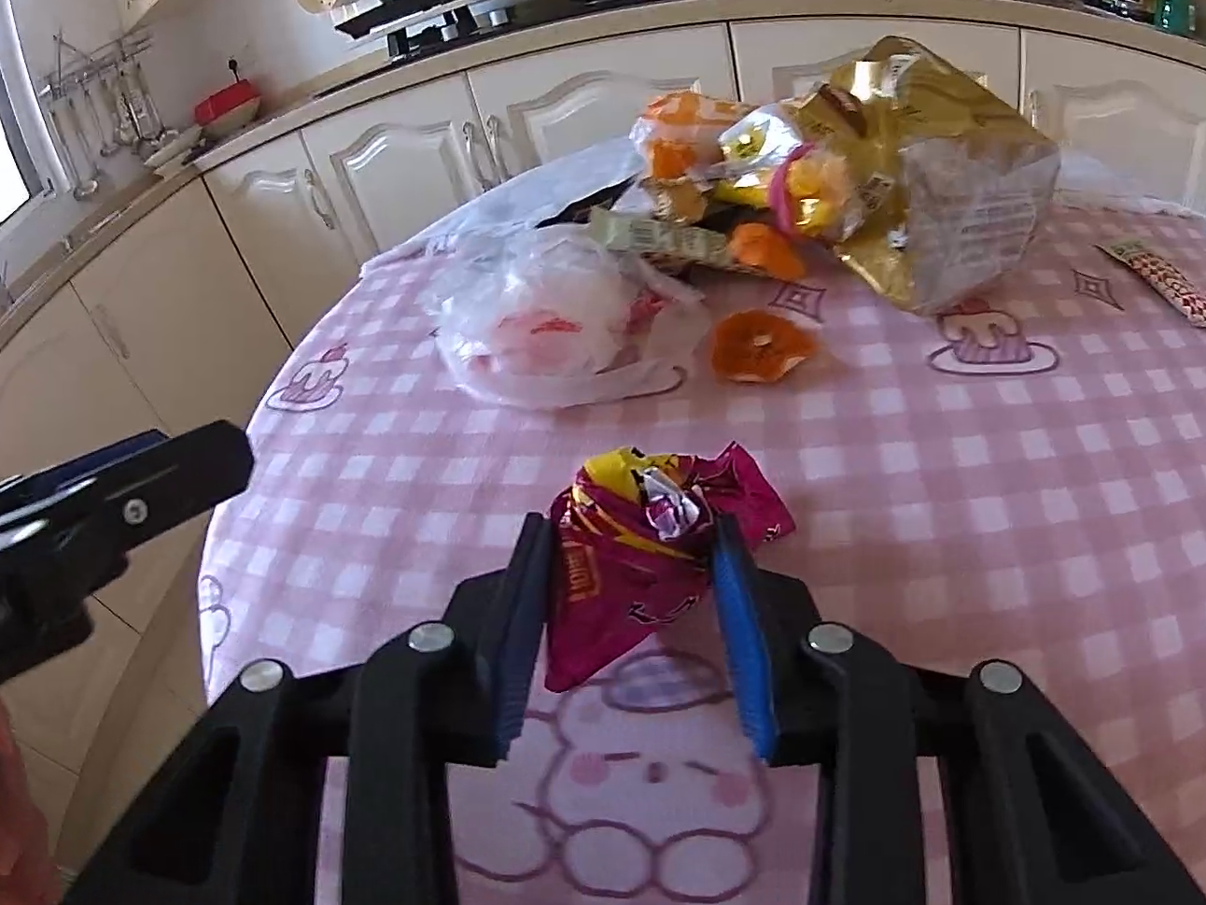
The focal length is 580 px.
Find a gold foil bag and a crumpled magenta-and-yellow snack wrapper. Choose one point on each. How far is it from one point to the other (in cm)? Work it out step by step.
Gold foil bag: at (937, 185), depth ≈ 17.0 cm
Crumpled magenta-and-yellow snack wrapper: at (657, 549), depth ≈ 11.4 cm
Offset across the image ≈ 14.3 cm
Depth offset = 17.0 - 11.4 = 5.6 cm
Total distance = √(offset across the image² + depth offset²) = √(14.3² + 5.6²) = 15.4 cm
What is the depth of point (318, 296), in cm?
119.5
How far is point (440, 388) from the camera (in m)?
0.230
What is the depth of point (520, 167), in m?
0.861
